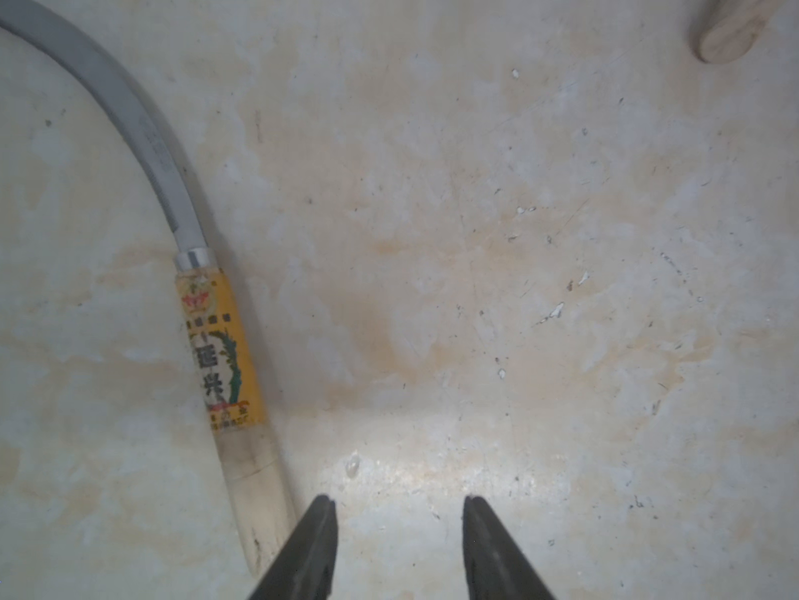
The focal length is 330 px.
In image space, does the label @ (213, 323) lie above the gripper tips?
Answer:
Yes.
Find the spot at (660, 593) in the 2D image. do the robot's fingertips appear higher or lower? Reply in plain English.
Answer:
In the 2D image, the robot's fingertips appear higher than the spot at (660, 593).
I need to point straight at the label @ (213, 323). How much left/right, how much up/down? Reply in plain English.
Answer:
Needs 7.1 centimeters left and 2.4 centimeters up to point at the label.
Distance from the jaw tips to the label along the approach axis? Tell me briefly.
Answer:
Around 5.8 centimeters to go.
